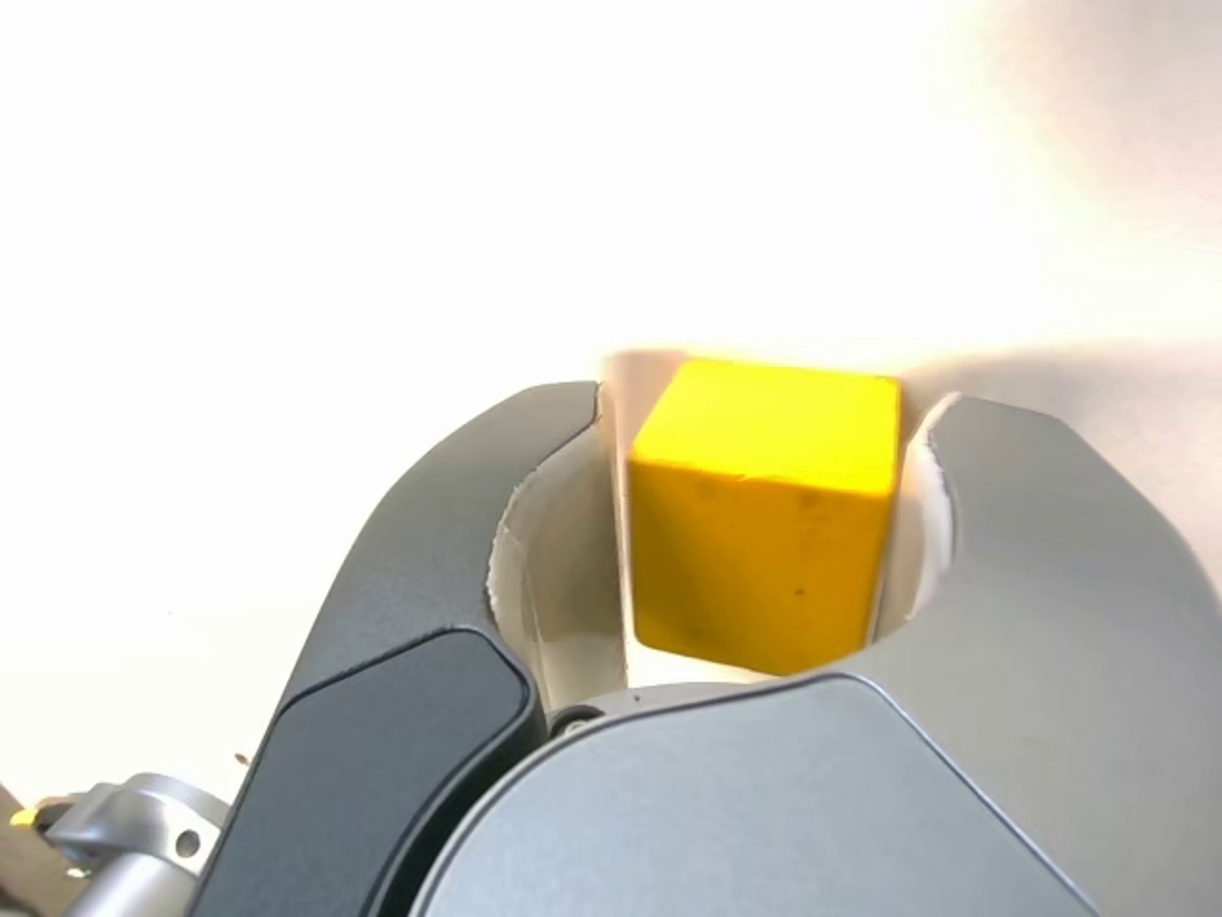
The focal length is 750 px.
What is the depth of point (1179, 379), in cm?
11.8
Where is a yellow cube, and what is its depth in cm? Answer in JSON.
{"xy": [766, 512], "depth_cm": 11.1}
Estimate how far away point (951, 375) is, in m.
0.130
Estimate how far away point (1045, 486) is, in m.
0.080
